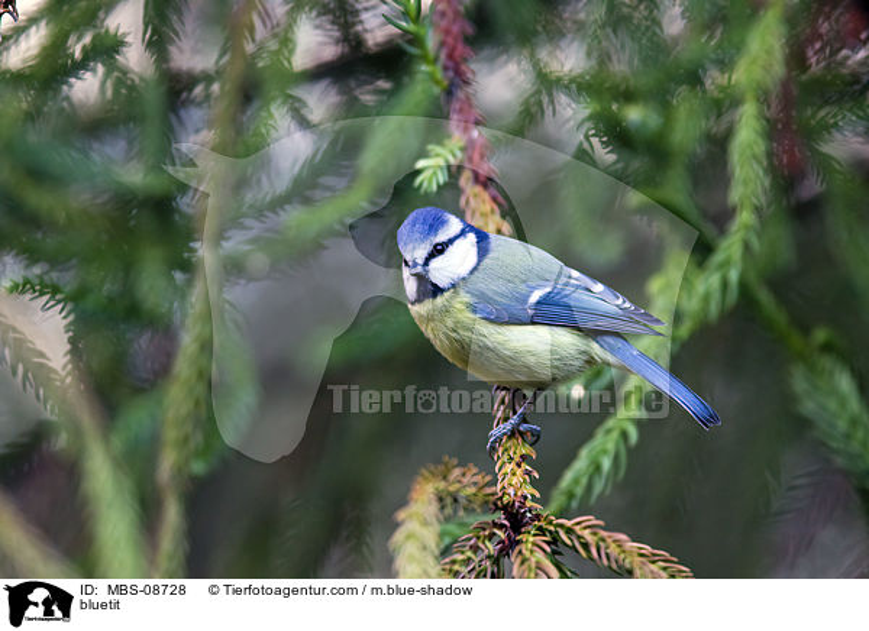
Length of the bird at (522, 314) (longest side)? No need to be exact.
Approximately 0.11 m.
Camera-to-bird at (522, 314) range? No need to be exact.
0.33 m, roughly.
